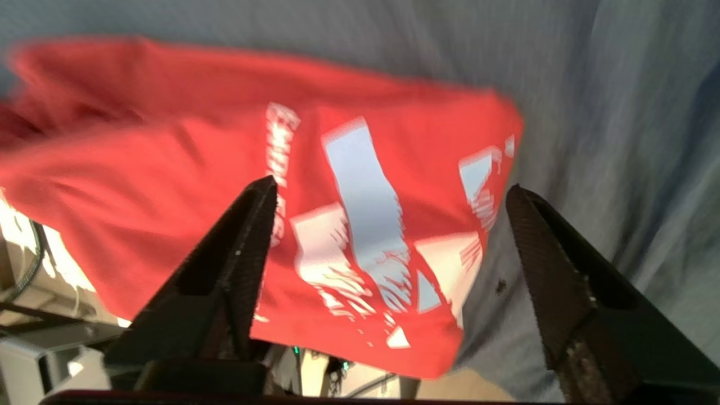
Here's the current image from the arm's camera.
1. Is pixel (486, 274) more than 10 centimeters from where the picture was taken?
yes
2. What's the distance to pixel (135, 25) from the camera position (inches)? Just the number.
6.8
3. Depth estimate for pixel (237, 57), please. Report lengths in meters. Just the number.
0.167
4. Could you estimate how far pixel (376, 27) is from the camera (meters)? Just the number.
0.148
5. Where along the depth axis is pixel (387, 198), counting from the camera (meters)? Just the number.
0.143
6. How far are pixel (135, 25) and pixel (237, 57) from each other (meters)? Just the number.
0.055
